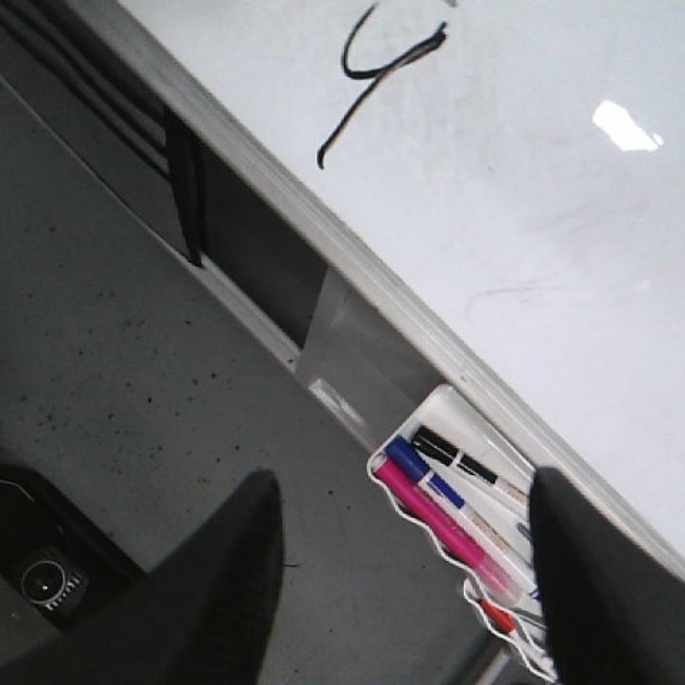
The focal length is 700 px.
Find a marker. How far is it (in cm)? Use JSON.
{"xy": [461, 545], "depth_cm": 46.4}
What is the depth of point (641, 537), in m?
0.330
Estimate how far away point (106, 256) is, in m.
1.166
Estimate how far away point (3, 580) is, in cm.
83.3
